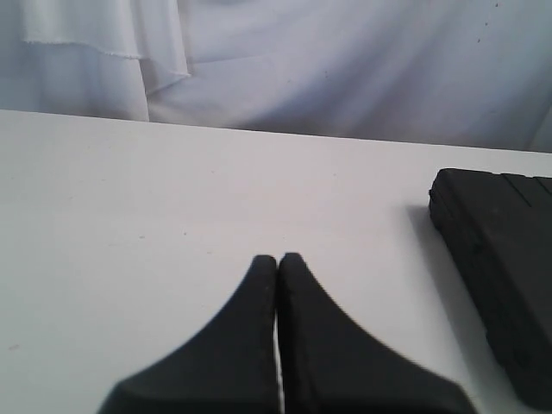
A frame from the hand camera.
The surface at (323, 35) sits 79 centimeters from the camera.
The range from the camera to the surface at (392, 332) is 35 centimeters.
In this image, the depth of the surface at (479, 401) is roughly 30 centimeters.
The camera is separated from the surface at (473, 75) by 83 centimeters.
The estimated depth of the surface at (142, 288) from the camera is 37 centimeters.
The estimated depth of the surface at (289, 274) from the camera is 10 centimeters.
